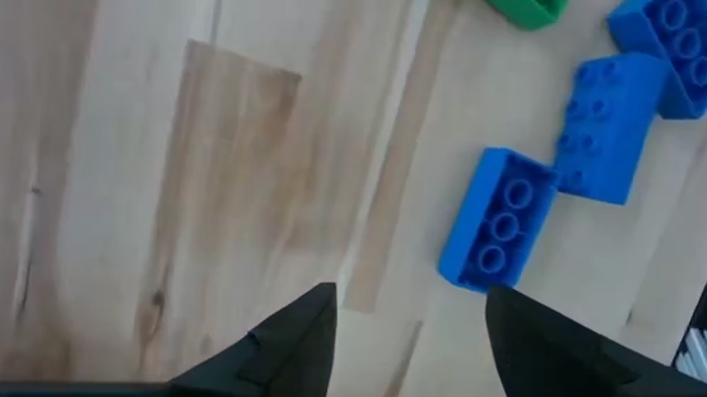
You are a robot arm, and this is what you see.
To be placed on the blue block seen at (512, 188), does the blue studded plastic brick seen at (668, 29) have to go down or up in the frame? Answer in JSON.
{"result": "down"}
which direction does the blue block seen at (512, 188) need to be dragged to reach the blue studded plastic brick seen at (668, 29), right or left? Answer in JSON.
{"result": "right"}
